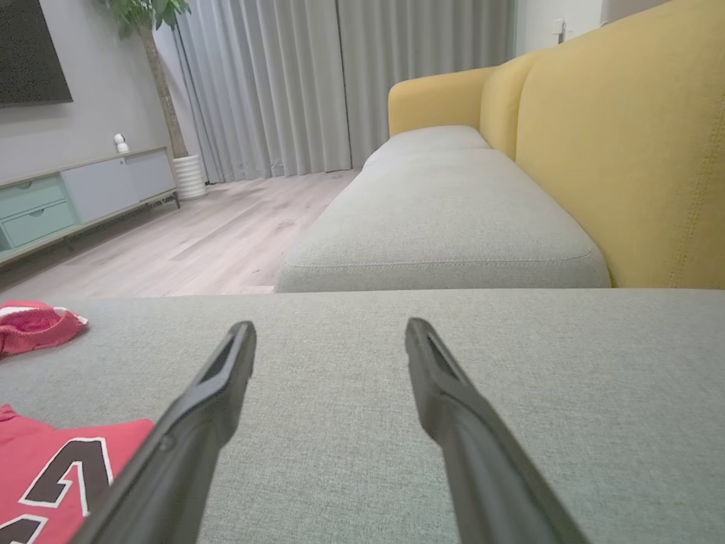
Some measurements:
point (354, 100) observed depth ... 3734 millimeters.
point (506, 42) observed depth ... 3410 millimeters.
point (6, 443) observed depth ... 226 millimeters.
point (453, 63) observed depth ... 3524 millimeters.
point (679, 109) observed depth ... 496 millimeters.
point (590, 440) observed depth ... 227 millimeters.
